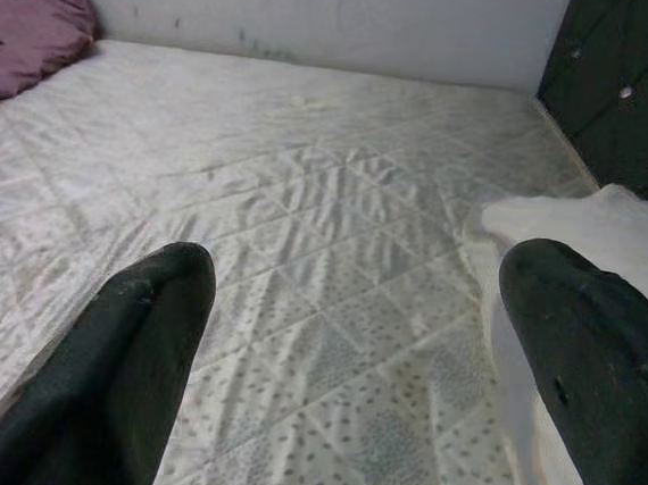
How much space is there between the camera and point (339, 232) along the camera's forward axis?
69.1 centimetres

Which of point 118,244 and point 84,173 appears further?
point 84,173

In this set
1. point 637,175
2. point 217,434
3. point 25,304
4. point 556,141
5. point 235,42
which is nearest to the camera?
point 217,434

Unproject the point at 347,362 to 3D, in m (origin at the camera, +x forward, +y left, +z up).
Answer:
(0.509, -0.025, -0.132)

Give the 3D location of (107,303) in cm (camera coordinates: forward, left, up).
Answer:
(6.9, 3.2, -0.9)

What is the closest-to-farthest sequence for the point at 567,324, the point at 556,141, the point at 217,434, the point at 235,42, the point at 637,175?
the point at 567,324
the point at 217,434
the point at 637,175
the point at 556,141
the point at 235,42

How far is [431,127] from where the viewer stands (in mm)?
999

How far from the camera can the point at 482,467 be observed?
1.424 feet

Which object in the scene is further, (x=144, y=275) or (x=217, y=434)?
(x=217, y=434)

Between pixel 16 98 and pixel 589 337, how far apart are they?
115.5 cm

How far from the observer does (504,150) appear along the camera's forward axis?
94.3 centimetres

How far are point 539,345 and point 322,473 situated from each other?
37.8cm

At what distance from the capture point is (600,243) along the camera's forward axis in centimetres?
45.7

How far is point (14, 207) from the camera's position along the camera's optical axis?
67.7cm

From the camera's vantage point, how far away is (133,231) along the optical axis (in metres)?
0.655

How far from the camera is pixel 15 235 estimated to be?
2.062ft

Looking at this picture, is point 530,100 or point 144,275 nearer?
point 144,275

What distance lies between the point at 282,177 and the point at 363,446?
482mm

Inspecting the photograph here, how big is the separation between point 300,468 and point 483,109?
3.106 feet

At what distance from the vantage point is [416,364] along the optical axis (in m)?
0.518

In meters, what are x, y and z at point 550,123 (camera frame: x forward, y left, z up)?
(1.055, -0.520, 0.274)

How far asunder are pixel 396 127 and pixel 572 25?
485 mm

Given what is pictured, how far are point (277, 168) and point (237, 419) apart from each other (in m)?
0.478
